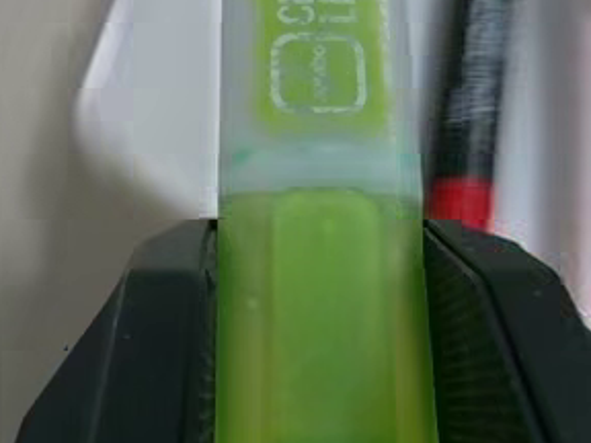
Estimate how far from the lens pixel (329, 419) is.

around 83mm

Depth of pixel (452, 193) from the viewer?

around 222mm

Report the point-to-point distance between pixel (339, 275) and pixel (532, 394).

around 29mm

does pixel (302, 238) sit further than 200mm away from the lens

no

Need the camera-distance difference: pixel (329, 304) minus pixel (532, 394).

around 23mm

